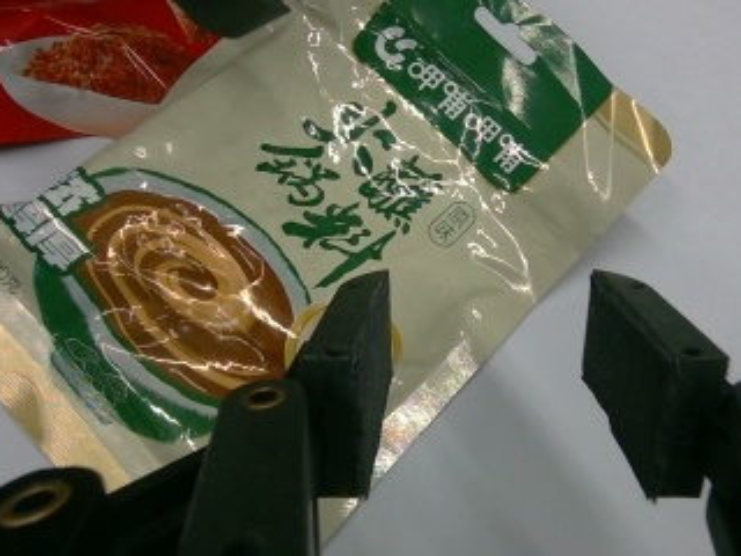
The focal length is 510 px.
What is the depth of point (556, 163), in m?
0.15
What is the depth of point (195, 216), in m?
0.12
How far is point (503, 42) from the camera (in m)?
0.15
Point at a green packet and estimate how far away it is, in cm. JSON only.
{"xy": [413, 142], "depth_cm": 15.5}
